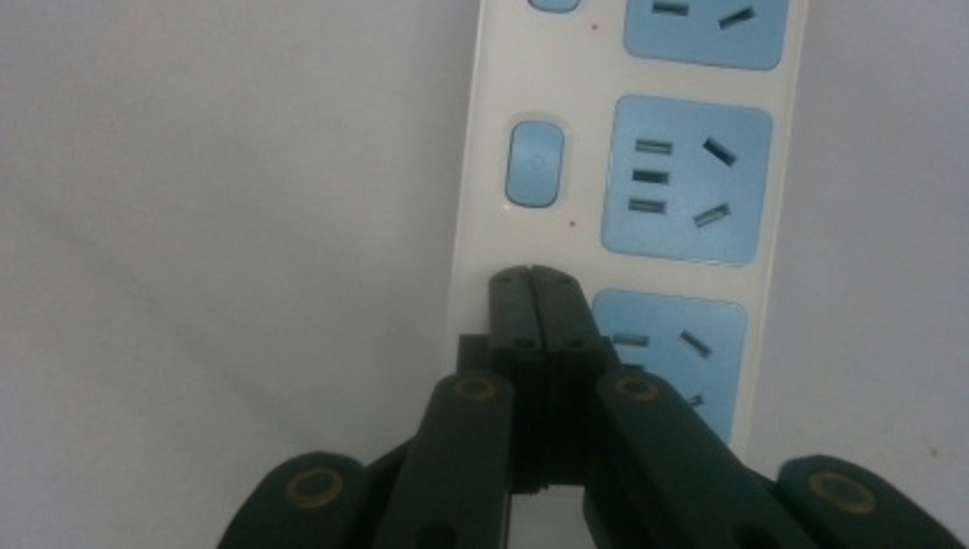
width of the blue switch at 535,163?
1.1 cm
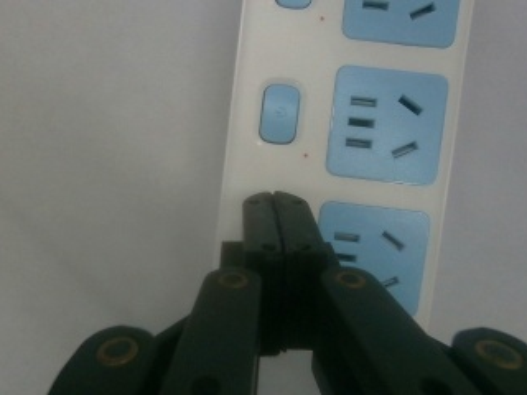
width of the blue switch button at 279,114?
1.1 cm
